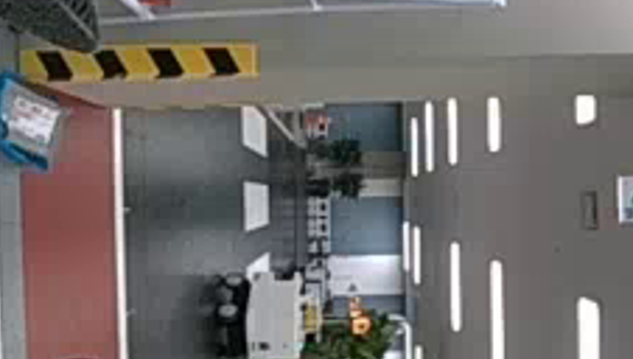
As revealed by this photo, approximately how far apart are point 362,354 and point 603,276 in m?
5.569

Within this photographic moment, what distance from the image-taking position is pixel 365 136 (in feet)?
40.074

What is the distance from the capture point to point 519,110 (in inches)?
215.26

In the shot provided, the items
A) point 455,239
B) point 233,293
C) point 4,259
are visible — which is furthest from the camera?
point 455,239

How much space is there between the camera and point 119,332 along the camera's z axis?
290.8 centimetres

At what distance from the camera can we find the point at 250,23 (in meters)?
2.020

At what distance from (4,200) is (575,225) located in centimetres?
356.1

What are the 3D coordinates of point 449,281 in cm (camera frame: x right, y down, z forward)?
(198.3, 152.4, 890.2)

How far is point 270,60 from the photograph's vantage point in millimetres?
2035

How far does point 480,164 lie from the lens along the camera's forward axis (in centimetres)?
709.1

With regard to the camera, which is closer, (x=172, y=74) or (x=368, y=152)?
(x=172, y=74)

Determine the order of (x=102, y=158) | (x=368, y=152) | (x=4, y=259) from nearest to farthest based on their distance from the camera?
(x=4, y=259) → (x=102, y=158) → (x=368, y=152)

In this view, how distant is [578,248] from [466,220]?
375.7 centimetres

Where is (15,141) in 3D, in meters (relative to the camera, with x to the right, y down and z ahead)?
(-0.920, -0.114, 1.892)

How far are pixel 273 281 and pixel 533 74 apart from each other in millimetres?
3379

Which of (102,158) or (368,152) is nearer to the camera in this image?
(102,158)

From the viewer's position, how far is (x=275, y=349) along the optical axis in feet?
16.050

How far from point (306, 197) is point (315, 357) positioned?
4680mm

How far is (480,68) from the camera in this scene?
2.148 meters

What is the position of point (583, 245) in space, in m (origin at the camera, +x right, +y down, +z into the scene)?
(1.805, 0.445, 4.000)

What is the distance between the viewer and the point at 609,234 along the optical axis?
360.8cm

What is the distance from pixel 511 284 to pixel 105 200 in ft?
13.786

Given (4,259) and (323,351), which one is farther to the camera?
(323,351)
